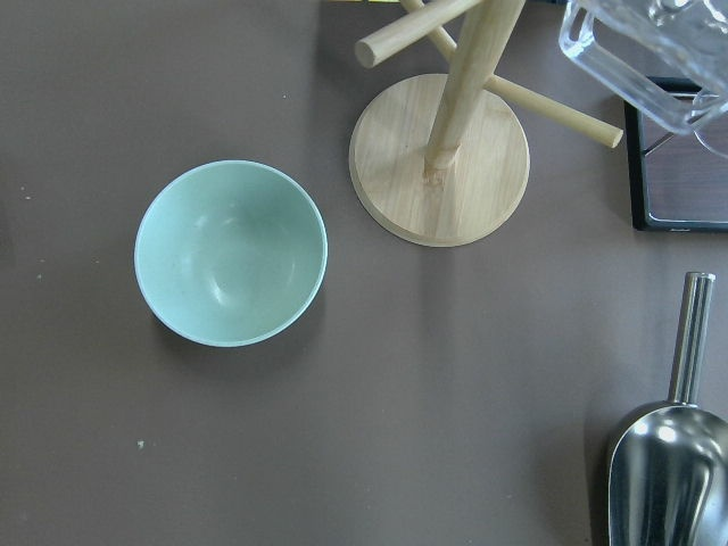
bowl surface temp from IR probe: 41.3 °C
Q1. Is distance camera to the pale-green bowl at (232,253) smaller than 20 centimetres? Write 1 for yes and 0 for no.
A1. 0

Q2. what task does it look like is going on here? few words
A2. Possibly handling kitchenware on a table

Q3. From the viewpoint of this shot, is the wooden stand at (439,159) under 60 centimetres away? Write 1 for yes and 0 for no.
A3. 1

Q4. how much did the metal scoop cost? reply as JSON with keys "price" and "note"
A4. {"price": null, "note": "can't tell the price from a photo"}

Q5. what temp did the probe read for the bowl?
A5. The probe read 41.3 °C for the bowl.

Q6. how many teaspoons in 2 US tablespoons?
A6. 6 teaspoons

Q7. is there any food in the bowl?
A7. No, it's empty

